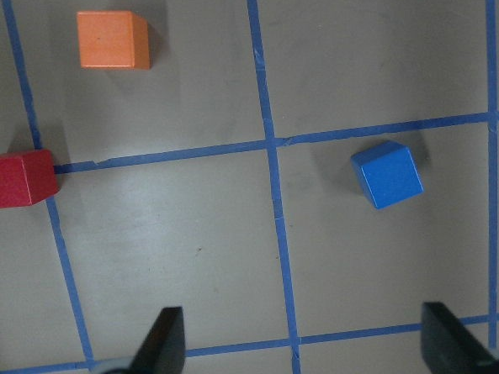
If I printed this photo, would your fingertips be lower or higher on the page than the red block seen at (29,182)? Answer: The fingertips are lower in the photo.
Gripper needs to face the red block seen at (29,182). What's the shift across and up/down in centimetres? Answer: Slide 24.6 centimetres left and 2.3 centimetres up.
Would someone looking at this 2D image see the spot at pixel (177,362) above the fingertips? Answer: No.
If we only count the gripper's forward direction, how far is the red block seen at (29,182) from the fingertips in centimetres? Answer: Estimated 22.0 centimetres.
